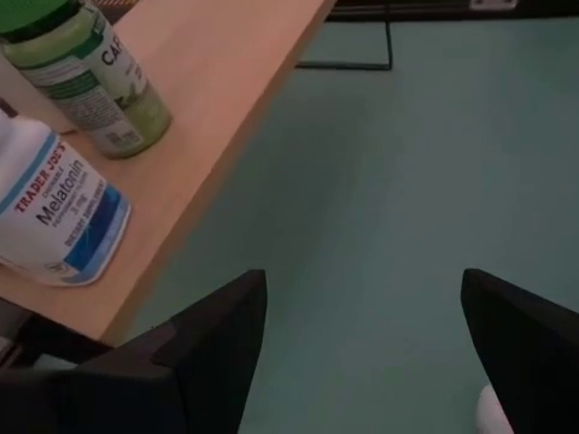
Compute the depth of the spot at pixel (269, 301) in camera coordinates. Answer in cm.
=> 32.1 cm
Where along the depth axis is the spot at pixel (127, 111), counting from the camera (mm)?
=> 220 mm
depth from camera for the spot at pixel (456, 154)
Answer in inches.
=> 13.5 in
